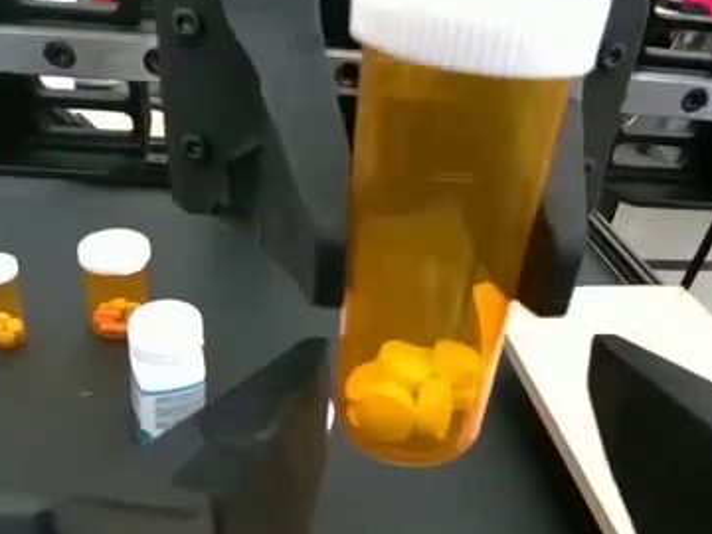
<question>Depth reading at the point at (489, 182), in cm?</question>
<answer>7.0 cm</answer>
<question>What's the z-distance of the point at (554, 398) from the camera, in cm?</question>
<answer>41.4 cm</answer>
<question>distance camera the point at (529, 266)
[cm]</question>
<answer>8.1 cm</answer>
<question>I'd like to know which is nearer the camera: the point at (42, 277) or the point at (194, 360).</question>
<answer>the point at (194, 360)</answer>
